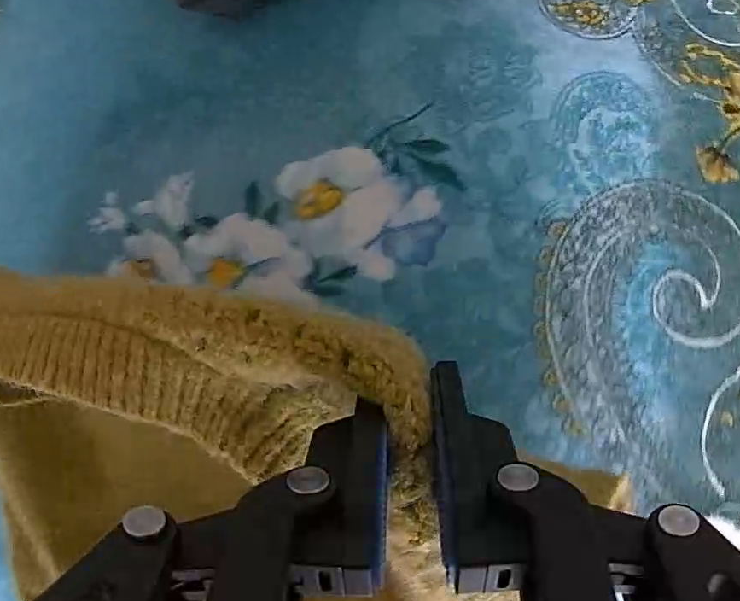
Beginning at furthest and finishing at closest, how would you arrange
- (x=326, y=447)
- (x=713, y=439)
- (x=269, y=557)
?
(x=713, y=439) > (x=326, y=447) > (x=269, y=557)

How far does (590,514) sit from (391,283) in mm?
224

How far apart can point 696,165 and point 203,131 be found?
0.30 metres

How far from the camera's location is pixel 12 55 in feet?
1.10

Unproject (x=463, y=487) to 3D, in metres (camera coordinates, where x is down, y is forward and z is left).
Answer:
(0.032, 0.083, -0.015)

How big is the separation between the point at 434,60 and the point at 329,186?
0.322 ft

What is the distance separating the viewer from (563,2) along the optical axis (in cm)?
27.1

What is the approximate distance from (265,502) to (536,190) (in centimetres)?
24.4

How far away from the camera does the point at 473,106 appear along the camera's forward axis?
0.28 meters

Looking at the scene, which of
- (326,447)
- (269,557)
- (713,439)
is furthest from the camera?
(713,439)

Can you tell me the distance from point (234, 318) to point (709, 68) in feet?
1.04

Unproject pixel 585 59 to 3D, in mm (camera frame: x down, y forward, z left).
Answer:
(-142, 270, -128)

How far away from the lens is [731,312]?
0.846 feet

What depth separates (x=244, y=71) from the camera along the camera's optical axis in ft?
1.00

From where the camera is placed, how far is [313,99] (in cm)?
29.7

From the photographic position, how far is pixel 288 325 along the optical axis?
0.12 metres

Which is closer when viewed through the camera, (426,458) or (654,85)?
(426,458)

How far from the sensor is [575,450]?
0.27 meters

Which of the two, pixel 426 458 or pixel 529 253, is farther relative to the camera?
pixel 529 253

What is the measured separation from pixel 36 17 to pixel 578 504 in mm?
488

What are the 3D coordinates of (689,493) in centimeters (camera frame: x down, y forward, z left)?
(12.3, 26.0, -18.8)

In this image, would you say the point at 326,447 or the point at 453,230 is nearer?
the point at 326,447

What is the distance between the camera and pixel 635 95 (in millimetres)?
266
